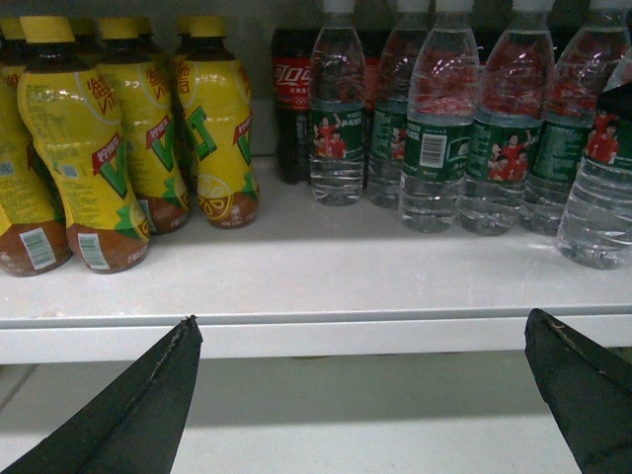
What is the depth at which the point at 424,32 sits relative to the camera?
38.1 centimetres

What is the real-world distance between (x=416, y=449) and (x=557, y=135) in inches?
14.94

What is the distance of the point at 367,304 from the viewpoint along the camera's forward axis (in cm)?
32.8

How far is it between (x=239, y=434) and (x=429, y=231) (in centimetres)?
33.8

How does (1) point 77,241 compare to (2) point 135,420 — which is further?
(1) point 77,241

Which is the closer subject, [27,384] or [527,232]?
[527,232]

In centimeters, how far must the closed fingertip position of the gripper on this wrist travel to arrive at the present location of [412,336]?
23.4

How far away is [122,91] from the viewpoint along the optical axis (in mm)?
339

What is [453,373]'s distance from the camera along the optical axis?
1.862ft

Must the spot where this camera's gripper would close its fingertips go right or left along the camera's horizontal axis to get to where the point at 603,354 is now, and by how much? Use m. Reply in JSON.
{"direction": "right", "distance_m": 0.048}

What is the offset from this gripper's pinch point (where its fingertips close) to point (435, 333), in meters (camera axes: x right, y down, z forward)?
(0.081, 0.045, 0.221)

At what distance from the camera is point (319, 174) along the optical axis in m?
0.471

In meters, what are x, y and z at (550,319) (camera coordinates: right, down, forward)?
(0.053, 0.016, 0.092)

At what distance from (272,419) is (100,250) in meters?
0.302

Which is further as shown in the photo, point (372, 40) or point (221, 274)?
point (372, 40)

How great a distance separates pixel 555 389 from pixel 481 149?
335mm

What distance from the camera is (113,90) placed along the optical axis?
31.4 centimetres

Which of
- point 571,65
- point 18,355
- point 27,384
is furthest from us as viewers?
point 27,384

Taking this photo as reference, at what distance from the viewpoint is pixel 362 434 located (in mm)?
488

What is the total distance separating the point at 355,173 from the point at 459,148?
131 millimetres

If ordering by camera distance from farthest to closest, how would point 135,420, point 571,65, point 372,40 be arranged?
point 372,40
point 571,65
point 135,420

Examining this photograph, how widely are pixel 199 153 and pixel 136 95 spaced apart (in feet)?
0.243

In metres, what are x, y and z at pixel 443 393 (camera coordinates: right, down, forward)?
(0.161, 0.197, 0.538)

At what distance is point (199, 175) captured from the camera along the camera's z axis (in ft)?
1.337

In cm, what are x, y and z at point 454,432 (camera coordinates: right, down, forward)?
(16.1, 22.8, 49.1)

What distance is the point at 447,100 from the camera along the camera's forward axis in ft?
1.175

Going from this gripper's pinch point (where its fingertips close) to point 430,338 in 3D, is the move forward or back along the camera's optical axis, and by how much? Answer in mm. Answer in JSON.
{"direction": "forward", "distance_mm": 222}
